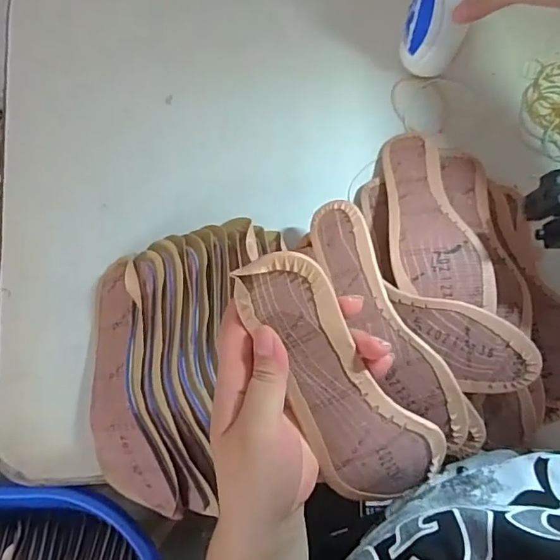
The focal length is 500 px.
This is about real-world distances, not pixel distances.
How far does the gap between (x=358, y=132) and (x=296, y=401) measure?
0.325 m

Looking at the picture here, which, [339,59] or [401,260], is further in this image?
[339,59]

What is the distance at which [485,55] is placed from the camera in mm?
522

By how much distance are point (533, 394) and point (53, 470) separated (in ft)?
1.453

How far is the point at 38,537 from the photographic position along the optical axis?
502 mm

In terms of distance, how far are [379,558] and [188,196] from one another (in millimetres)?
378

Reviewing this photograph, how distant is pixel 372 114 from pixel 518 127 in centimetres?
15.0

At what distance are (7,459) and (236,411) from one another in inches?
12.28

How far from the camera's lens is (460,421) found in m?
0.406

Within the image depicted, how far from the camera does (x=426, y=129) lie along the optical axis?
0.516 meters

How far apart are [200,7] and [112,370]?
38.3 cm

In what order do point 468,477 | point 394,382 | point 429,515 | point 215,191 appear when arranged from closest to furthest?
point 429,515, point 468,477, point 394,382, point 215,191

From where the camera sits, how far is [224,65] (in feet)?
1.755

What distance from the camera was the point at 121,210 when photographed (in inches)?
20.12

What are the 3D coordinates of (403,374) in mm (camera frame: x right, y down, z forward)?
(100, 77, 409)

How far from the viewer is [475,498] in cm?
32.0

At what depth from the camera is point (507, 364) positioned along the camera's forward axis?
1.311 ft

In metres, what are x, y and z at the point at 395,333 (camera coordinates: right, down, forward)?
(0.094, 0.043, 0.409)

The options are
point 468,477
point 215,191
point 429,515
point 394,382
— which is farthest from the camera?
point 215,191

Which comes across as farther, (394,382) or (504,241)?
(504,241)

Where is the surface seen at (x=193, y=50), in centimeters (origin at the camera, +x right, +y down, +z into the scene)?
(-9.1, -24.2, 53.1)

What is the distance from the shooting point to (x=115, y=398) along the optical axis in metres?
0.435
